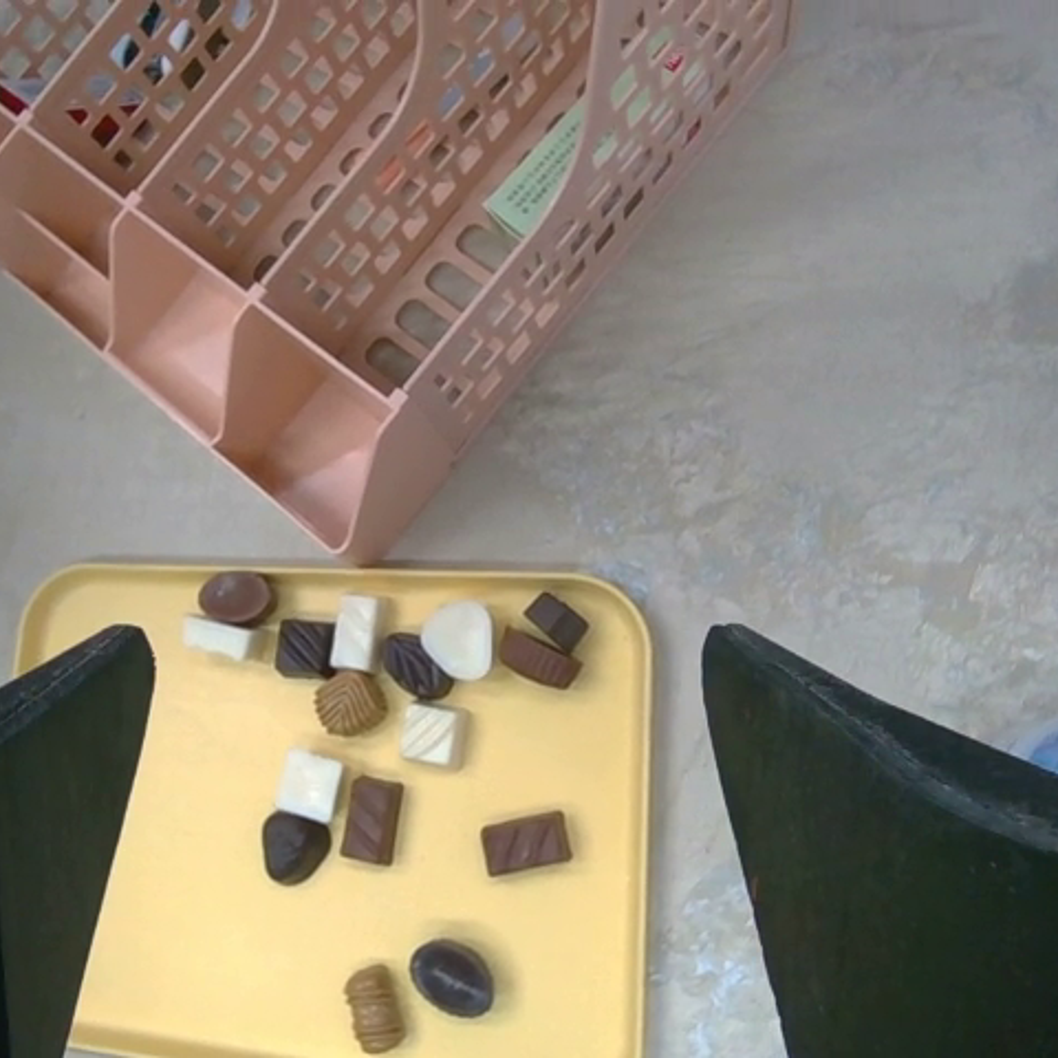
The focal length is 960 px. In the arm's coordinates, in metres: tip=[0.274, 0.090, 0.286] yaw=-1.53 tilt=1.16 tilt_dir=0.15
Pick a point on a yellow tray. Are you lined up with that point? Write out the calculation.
Yellow tray: pixel (232, 953)
Going straight down, the gripper lands at: (597, 732)
Error right in the picture ≈ -0.167 m
Error up in the picture ≈ -0.094 m
Picture right, in the arm's axes = (cos(yaw), sin(yaw)) = (cos(-1.53), sin(-1.53)) = (0.041, -0.999)
Picture up, in the arm's axes = (-sin(yaw), cos(yaw)) = (0.999, 0.041)
Move = error right · picture right + error up · picture up = -0.167 · (0.041, -0.999) + (-0.094) · (0.999, 0.041) = (-0.101, 0.163) m
Goal = tip + move = (0.274, 0.090) + (-0.101, 0.163) = (0.173, 0.253) m
Length of the move = √((-0.101)² + 0.163²) = 0.192 m
Lined up (within 0.02 m)? 0.192 ≥ 0.02, so no
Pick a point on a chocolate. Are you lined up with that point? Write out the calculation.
Chocolate: pixel (523, 843)
Going straight down, the gripper lands at: (597, 732)
Error right in the picture ≈ -0.032 m
Error up in the picture ≈ -0.045 m
Picture right, in the arm's axes = (cos(yaw), sin(yaw)) = (cos(-1.53), sin(-1.53)) = (0.041, -0.999)
Picture up, in the arm's axes = (-sin(yaw), cos(yaw)) = (0.999, 0.041)
Move = error right · picture right + error up · picture up = -0.032 · (0.041, -0.999) + (-0.045) · (0.999, 0.041) = (-0.046, 0.030) m
Goal = tip + move = (0.274, 0.090) + (-0.046, 0.030) = (0.228, 0.120) m
Length of the move = √((-0.046)² + 0.030²) = 0.055 m
Lined up (within 0.02 m)? 0.055 ≥ 0.02, so no
